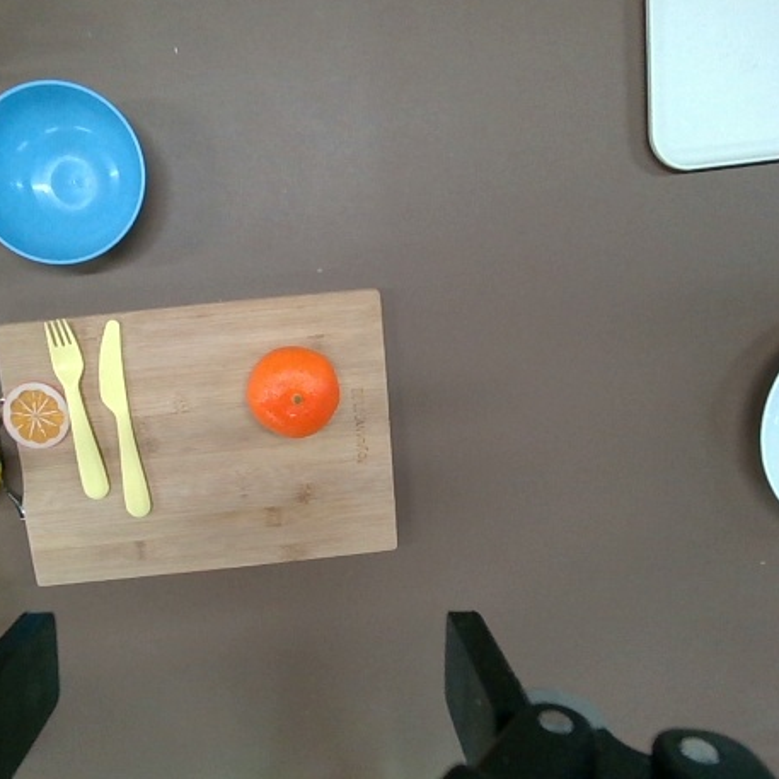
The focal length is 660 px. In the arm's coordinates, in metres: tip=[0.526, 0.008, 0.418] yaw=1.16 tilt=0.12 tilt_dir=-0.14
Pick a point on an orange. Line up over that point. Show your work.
Orange: pixel (292, 382)
Going straight down, the gripper lands at: (267, 361)
Offset right in the image ~ 0.019 m
Offset up in the image ~ -0.014 m
Image right, in the arm's axes = (cos(yaw), sin(yaw)) = (cos(1.16), sin(1.16)) = (0.399, 0.917)
Image up, in the arm's axes = (-sin(yaw), cos(yaw)) = (-0.917, 0.399)
Move = offset right * image right + offset up * image up = 0.019 * (0.399, 0.917) + (-0.014) * (-0.917, 0.399) = (0.020, 0.012) m
New position = tip + move = (0.526, 0.008) + (0.020, 0.012) = (0.546, 0.020) m
Distance to move = sqrt(0.020**2 + 0.012**2) = 0.023 m
Lined up to begin with (within 0.02 m)? 0.023 >= 0.02, so no
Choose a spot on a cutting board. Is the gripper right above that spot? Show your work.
Cutting board: pixel (246, 496)
Going straight down, the gripper lands at: (267, 361)
Offset right in the image ~ -0.022 m
Offset up in the image ~ -0.128 m
Image right, in the arm's axes = (cos(yaw), sin(yaw)) = (cos(1.16), sin(1.16)) = (0.399, 0.917)
Image up, in the arm's axes = (-sin(yaw), cos(yaw)) = (-0.917, 0.399)
Move = offset right * image right + offset up * image up = -0.022 * (0.399, 0.917) + (-0.128) * (-0.917, 0.399) = (0.109, -0.071) m
New position = tip + move = (0.526, 0.008) + (0.109, -0.071) = (0.635, -0.063) m
Distance to move = sqrt(0.109**2 + (-0.071)**2) = 0.130 m
Lined up (within 0.02 m)? 0.130 >= 0.02, so no
